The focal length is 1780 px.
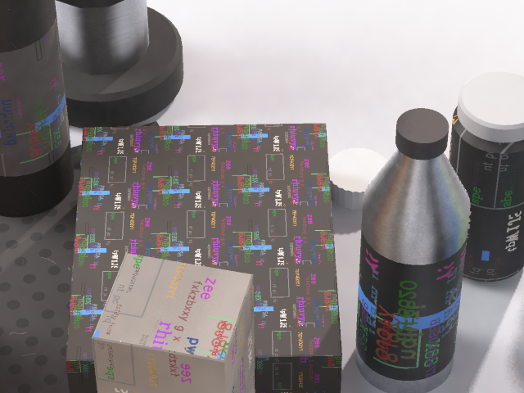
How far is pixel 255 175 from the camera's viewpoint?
1.187 m

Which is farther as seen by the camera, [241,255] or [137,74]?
[137,74]

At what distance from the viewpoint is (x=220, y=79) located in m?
1.355

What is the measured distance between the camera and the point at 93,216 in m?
1.160

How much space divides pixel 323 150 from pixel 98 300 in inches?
7.81

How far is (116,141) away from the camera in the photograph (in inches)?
47.70

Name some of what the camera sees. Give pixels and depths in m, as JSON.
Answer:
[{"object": "jar", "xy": [491, 172], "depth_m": 1.126}, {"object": "cap", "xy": [353, 175], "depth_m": 1.254}]

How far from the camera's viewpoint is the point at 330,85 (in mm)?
1350

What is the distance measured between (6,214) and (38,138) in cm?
7.3

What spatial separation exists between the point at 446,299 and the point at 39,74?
310 millimetres

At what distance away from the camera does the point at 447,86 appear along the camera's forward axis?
134.8cm

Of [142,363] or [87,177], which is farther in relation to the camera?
[87,177]

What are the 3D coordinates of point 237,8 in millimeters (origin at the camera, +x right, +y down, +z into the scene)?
(-20, -150, 1417)

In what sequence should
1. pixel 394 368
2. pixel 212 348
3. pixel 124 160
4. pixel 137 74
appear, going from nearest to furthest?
pixel 212 348, pixel 394 368, pixel 124 160, pixel 137 74

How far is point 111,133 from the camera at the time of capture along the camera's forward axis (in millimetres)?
1217

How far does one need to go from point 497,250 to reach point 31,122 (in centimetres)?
32.3

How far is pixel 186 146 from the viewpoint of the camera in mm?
1207

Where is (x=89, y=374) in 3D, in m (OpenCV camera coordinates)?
(-0.105, 0.109, 1.082)
